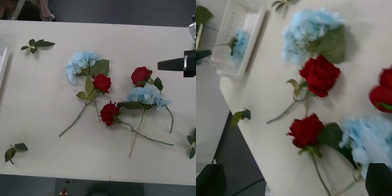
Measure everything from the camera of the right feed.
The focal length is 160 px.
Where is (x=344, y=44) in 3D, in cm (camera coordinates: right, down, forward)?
(11.5, -12.1, 35.9)

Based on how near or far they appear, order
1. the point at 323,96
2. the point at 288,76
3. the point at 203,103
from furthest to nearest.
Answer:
the point at 203,103, the point at 288,76, the point at 323,96

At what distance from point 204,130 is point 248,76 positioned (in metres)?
2.381

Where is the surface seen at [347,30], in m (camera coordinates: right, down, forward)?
(0.122, -0.156, 0.360)

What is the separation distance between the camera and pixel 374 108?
0.960 feet

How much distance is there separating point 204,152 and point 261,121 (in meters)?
2.822

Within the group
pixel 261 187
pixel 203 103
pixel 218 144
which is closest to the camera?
pixel 261 187

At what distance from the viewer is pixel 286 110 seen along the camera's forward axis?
476 mm

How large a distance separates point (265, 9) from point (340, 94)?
1.704 ft

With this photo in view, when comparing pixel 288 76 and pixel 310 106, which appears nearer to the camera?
pixel 310 106

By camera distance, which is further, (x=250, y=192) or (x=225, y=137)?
(x=225, y=137)

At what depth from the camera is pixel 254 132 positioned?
1.995 feet

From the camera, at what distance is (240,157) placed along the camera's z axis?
91.13 inches

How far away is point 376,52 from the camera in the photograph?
0.994 ft

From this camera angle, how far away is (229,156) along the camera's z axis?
2607mm

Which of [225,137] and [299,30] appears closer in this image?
[299,30]

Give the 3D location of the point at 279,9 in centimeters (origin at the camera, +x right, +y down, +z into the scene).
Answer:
(-5.7, -35.0, 60.9)

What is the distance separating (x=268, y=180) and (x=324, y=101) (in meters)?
0.308

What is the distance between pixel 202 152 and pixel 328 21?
10.423 ft

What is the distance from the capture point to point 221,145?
295.8 centimetres

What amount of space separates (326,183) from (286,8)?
566 mm

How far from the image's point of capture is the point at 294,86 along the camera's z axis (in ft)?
1.422

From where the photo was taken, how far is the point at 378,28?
306mm
